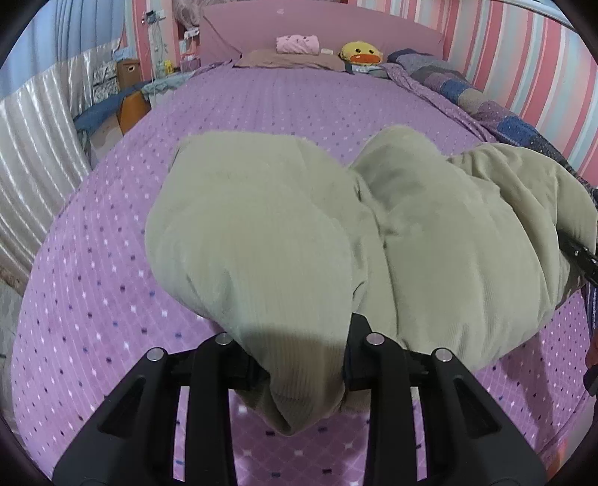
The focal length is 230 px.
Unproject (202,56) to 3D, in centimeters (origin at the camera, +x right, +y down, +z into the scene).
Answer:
(-71.9, -140.8, 124.8)

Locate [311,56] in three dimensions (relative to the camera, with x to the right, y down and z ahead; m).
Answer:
(0.099, -1.211, 1.176)

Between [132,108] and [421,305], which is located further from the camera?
[132,108]

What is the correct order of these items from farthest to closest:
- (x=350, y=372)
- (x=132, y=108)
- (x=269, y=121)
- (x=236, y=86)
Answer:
(x=132, y=108)
(x=236, y=86)
(x=269, y=121)
(x=350, y=372)

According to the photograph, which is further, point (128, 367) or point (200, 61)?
point (200, 61)

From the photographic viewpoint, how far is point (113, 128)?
1.16 meters

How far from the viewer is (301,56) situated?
1.17m

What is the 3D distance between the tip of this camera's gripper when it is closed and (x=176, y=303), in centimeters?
19.2

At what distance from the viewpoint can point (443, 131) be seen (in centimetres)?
65.6

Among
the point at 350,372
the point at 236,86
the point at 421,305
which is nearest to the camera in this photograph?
the point at 350,372

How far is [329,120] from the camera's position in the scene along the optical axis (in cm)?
57.9

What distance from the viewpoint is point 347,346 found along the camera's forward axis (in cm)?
7.7

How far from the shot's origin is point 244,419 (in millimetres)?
173

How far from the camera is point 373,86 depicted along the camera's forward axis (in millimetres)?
945

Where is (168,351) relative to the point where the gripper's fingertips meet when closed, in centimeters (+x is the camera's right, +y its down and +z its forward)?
(-14.4, 9.0, 8.0)

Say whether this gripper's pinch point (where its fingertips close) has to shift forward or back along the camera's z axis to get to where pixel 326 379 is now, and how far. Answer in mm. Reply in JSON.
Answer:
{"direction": "back", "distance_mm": 58}

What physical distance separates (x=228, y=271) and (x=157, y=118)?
2.680 ft

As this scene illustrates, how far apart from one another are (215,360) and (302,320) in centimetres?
3.3

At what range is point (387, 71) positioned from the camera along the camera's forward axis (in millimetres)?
1141

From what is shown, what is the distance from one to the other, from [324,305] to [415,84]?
1483 millimetres

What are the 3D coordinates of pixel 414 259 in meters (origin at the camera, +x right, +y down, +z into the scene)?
(0.069, 0.011, 0.123)

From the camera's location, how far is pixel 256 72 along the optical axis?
38.91 inches

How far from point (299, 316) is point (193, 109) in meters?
0.80

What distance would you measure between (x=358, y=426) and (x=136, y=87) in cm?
219.6

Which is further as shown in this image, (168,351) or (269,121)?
(269,121)

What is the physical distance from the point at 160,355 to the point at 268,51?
1741 mm

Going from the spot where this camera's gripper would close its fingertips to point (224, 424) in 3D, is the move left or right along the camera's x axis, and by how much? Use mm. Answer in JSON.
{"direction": "left", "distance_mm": 18}
